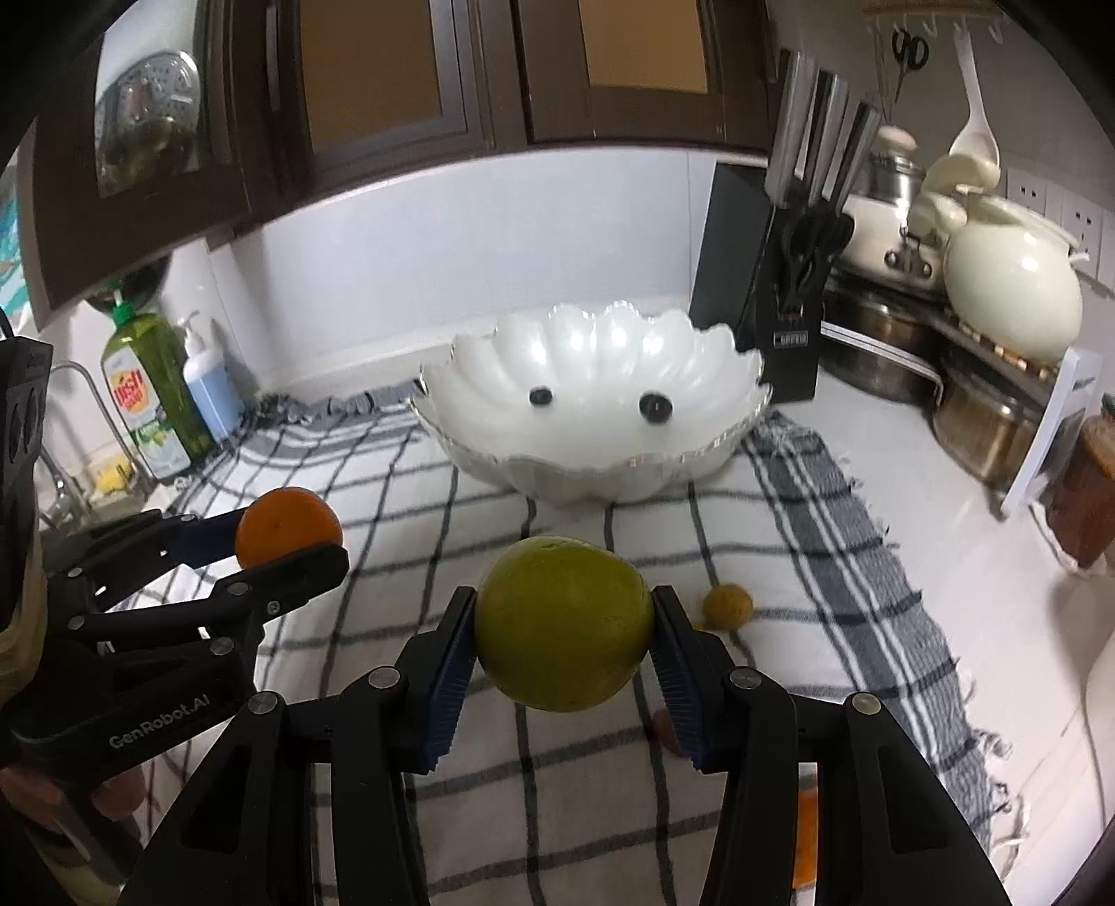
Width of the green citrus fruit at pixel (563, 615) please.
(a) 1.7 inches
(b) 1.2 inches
a
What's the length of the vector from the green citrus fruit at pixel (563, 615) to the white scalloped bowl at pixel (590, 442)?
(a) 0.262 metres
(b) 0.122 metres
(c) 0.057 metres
a
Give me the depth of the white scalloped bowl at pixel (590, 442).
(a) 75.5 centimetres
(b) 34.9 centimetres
b
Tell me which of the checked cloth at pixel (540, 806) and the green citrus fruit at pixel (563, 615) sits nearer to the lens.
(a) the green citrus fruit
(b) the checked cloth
a
